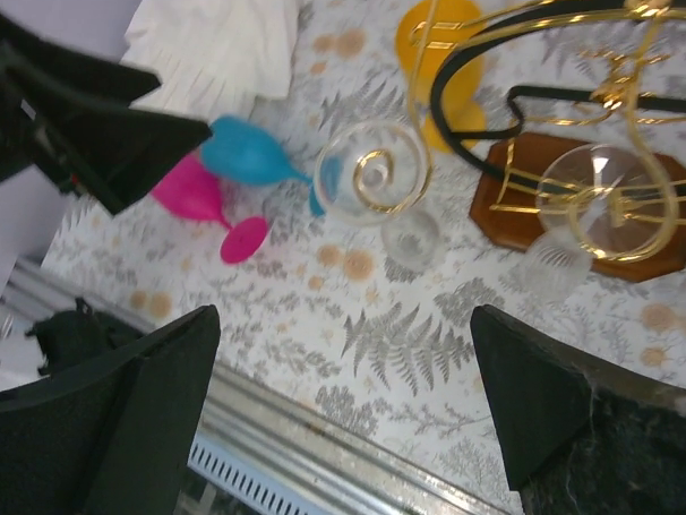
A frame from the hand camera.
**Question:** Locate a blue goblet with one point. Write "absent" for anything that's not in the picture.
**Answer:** x=254, y=153

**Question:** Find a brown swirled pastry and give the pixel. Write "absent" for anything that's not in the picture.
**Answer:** absent

